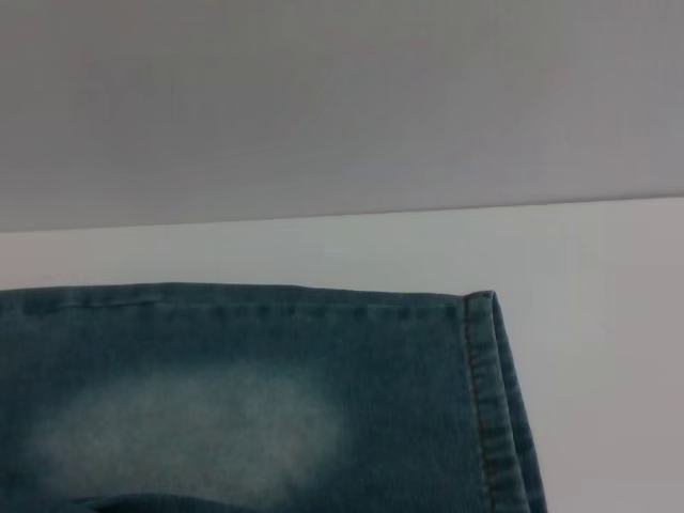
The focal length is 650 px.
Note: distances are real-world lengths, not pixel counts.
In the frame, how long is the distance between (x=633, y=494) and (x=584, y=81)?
0.237 metres

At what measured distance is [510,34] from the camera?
375 mm

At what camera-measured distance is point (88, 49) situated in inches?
15.17

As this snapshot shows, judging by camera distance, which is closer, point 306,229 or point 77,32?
point 77,32

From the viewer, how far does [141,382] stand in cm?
38.4

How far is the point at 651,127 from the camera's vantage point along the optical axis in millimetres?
423

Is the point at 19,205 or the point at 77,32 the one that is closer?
the point at 77,32

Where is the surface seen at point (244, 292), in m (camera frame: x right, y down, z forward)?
(-0.070, 0.023, 0.431)

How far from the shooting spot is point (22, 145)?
0.441 m

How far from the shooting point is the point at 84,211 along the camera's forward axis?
19.22 inches

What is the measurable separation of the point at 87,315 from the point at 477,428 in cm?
26.0

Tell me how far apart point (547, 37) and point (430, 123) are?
0.282 ft

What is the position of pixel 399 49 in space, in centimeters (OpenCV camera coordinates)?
(2.9, -12.2, 38.2)

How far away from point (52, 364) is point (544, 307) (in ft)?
0.994

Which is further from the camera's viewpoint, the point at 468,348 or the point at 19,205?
the point at 19,205

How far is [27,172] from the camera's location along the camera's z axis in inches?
18.10

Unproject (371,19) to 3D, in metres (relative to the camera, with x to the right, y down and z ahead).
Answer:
(0.013, -0.135, 0.368)

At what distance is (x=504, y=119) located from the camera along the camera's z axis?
41.8 centimetres

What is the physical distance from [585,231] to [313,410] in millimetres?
227

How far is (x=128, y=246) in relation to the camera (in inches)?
19.12

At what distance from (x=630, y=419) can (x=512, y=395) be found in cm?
5.9
